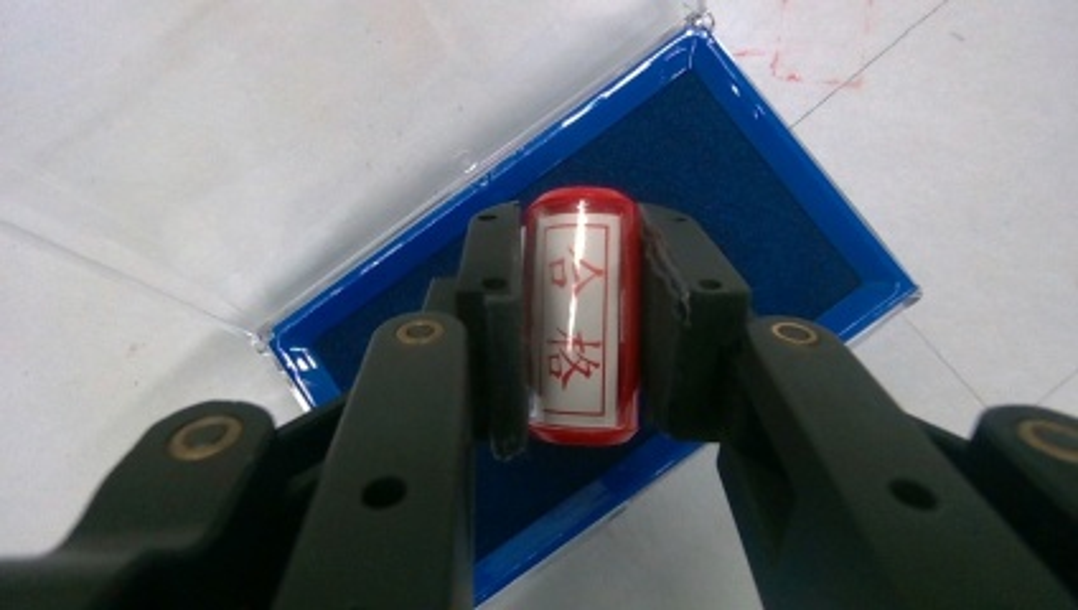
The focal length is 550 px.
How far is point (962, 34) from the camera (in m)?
0.14
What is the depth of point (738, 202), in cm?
13.1
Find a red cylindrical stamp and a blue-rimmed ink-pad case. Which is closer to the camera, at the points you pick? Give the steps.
Red cylindrical stamp: pixel (580, 224), depth ~ 10.3 cm
Blue-rimmed ink-pad case: pixel (675, 135), depth ~ 13.4 cm
Depths: 10.3 < 13.4
Closer to the camera: red cylindrical stamp
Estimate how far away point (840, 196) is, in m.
0.13
